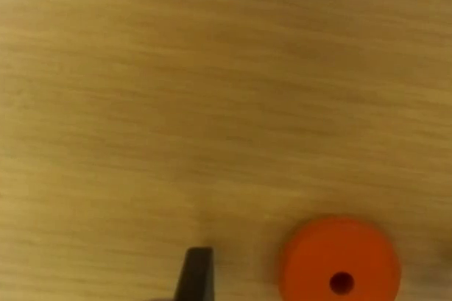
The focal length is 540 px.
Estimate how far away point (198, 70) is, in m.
0.151
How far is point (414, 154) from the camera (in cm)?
16.1
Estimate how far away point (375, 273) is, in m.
0.161
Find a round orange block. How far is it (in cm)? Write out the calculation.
Pixel: (339, 281)
Edge pixels: (280, 275), (400, 275)
Size in pixels = 400 − 280 = 120 px
Real size ≈ 3.6 cm
Distance = focal length × real size / size in pixels = 540 × 3.6 / 120 = 16.2 cm
